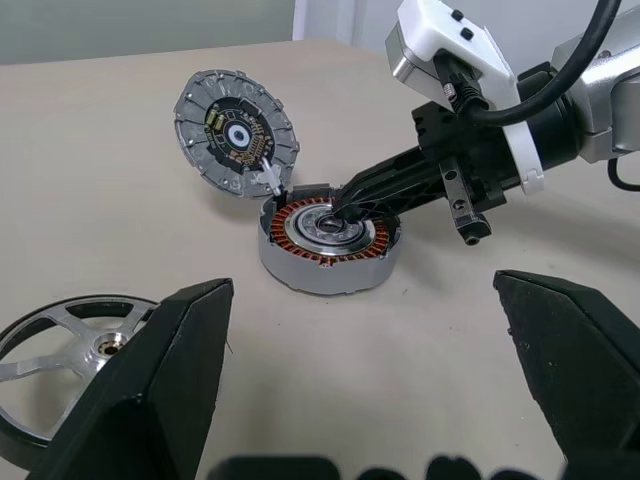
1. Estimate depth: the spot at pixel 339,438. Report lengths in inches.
6.3in
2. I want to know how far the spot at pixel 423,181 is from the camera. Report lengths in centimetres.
20.9cm
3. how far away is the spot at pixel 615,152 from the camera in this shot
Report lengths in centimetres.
18.4cm
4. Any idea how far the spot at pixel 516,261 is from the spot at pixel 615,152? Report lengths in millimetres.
99mm
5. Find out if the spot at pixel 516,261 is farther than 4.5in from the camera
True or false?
true
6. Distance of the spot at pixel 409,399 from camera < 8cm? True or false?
false
